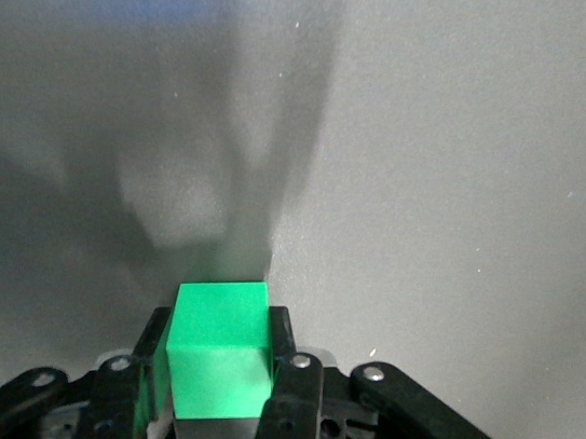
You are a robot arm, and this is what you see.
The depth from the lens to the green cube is 5 in.
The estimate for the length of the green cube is 2 in.
